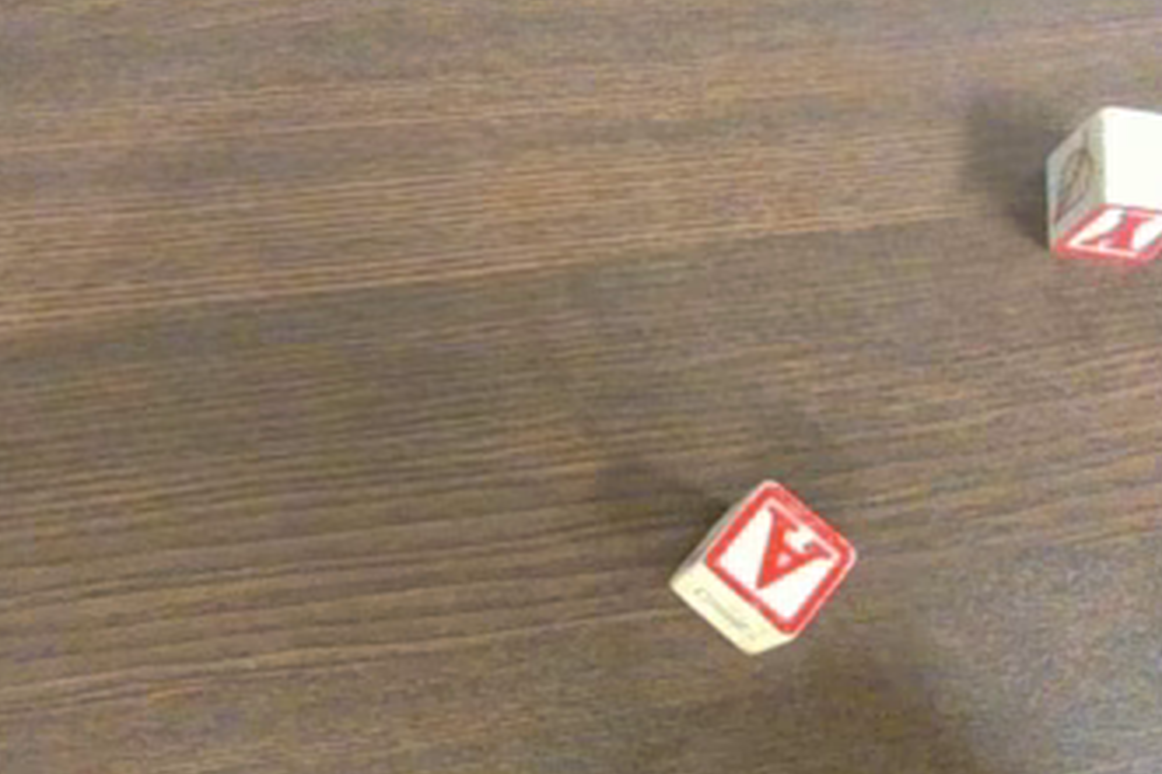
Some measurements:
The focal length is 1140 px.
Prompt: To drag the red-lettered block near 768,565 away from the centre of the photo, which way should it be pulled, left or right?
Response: Right

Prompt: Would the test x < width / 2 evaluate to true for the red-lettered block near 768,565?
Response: No

